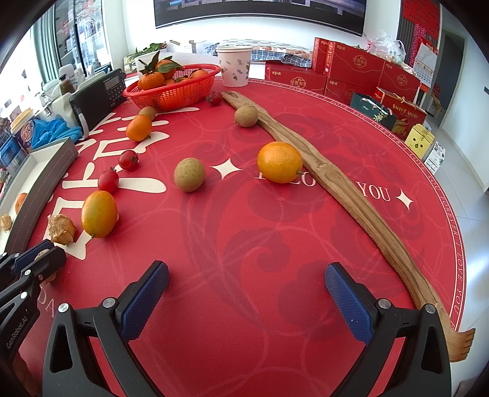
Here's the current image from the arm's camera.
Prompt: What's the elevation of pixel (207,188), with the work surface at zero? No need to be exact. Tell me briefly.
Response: Its height is 0 centimetres.

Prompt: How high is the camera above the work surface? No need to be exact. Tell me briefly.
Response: It's 12 centimetres up.

